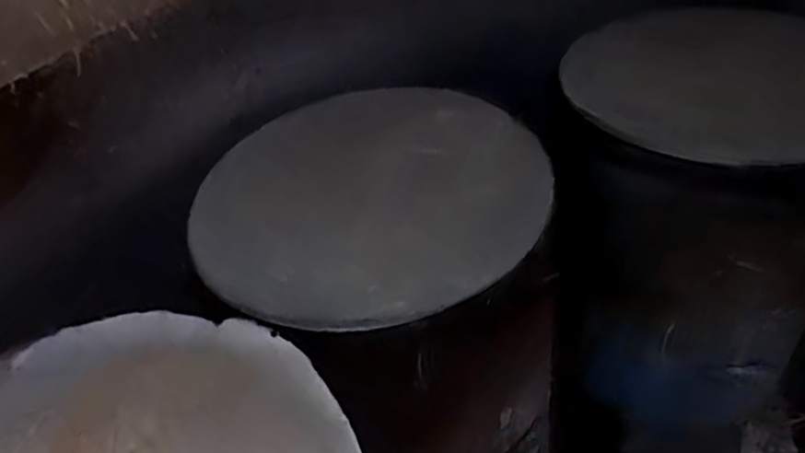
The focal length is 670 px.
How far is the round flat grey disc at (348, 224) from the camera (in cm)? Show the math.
Edges: (188, 248), (553, 175)
Actual span ≈ 39.0 cm
Span in the image = √((553 - 188)² + (248 - 175)²) = 372 px
Depth = focal length · actual span / span in the image = 670 · 39.0 / 372 = 70.2 cm
